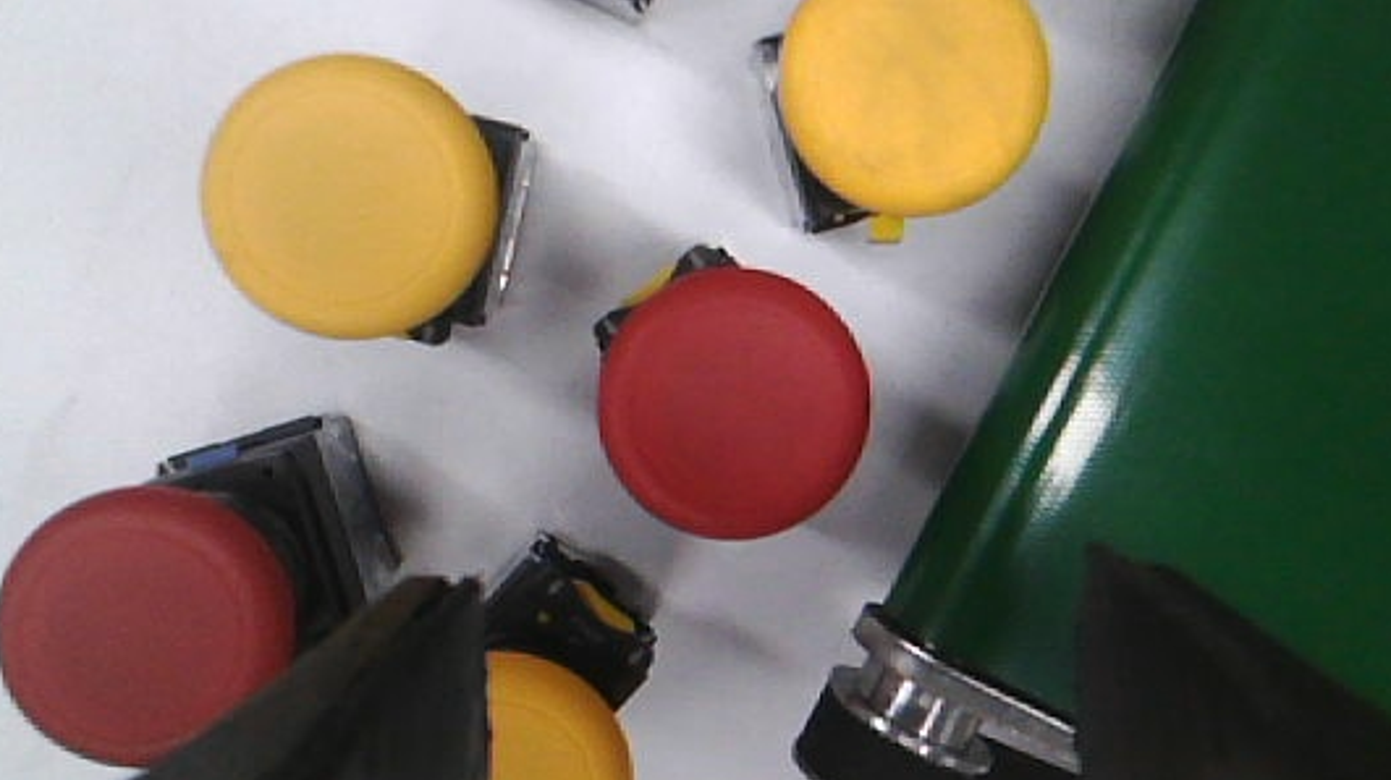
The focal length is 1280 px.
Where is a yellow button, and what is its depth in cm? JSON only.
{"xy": [349, 181], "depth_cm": 17.1}
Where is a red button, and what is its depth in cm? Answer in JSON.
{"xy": [145, 605], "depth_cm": 17.2}
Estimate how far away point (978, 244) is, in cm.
25.4
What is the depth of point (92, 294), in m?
0.241
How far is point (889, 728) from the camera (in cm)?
18.8
